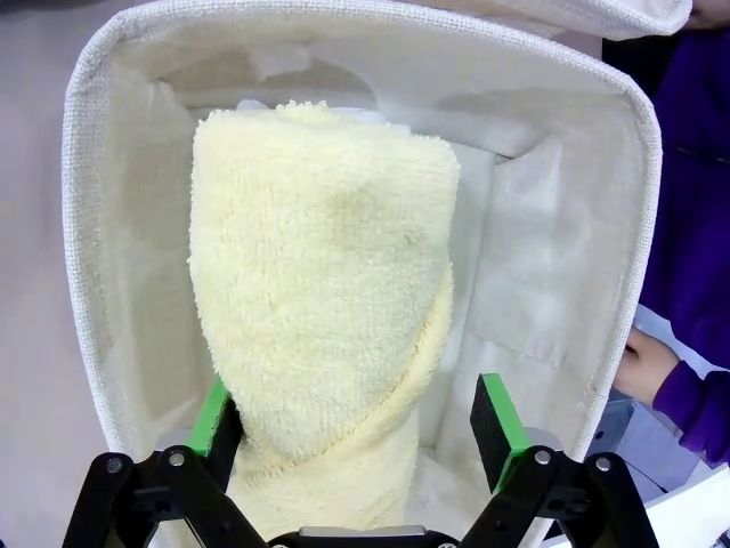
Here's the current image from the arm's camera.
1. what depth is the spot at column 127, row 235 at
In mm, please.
The z-distance from the camera to the spot at column 127, row 235 is 148 millimeters.
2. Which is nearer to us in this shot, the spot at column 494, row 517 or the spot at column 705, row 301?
Of the spot at column 494, row 517 and the spot at column 705, row 301, the lower depth value goes to the spot at column 494, row 517.
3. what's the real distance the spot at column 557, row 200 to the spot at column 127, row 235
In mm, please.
The segment joining the spot at column 557, row 200 and the spot at column 127, row 235 has a length of 214 millimeters.
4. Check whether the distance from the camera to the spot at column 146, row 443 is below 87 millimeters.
no
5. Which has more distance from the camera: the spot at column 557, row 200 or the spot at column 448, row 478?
Seen from the camera, of the spot at column 448, row 478 and the spot at column 557, row 200 the further one is the spot at column 448, row 478.
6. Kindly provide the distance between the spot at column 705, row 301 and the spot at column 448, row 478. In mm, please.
The spot at column 705, row 301 and the spot at column 448, row 478 sit about 290 millimeters from each other.
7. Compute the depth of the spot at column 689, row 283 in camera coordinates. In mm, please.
From the viewpoint of this photo, the spot at column 689, row 283 is 311 millimeters away.
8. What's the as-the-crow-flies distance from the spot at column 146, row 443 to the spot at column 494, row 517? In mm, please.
From the spot at column 146, row 443 to the spot at column 494, row 517 it is 154 millimeters.
